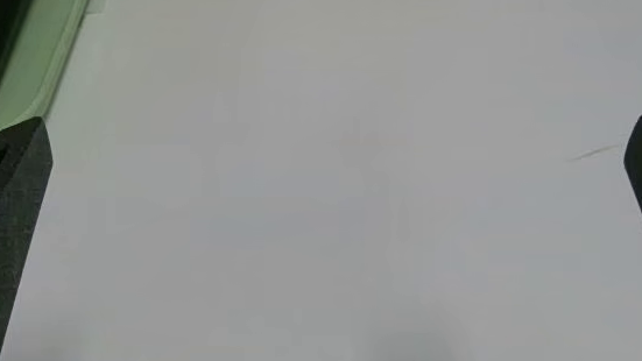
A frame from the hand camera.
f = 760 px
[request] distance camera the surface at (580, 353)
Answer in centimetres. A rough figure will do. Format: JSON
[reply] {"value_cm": 21}
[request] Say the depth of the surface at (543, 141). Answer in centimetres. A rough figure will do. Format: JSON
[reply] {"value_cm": 27}
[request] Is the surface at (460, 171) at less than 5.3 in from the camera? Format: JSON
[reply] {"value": false}
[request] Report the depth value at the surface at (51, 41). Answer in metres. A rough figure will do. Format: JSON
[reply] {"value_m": 0.31}
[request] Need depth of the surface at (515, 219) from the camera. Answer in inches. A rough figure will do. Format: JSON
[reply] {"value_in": 10}
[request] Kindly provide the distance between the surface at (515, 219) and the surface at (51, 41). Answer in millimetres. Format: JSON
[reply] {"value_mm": 197}
